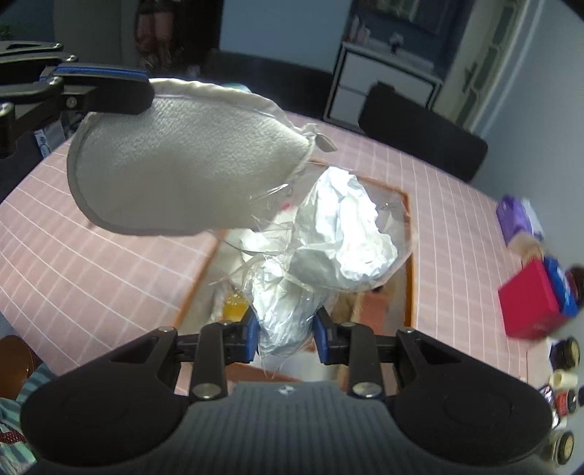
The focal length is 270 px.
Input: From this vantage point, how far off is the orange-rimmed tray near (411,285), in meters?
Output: about 0.284 meters
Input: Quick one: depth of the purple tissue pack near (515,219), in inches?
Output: about 20.2 inches
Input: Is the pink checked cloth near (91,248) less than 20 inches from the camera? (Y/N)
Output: Y
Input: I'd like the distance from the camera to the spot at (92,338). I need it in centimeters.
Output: about 27.7 centimeters
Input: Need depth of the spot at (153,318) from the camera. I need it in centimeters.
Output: about 31.5 centimeters
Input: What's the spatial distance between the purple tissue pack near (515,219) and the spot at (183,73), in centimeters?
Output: about 321.5 centimeters
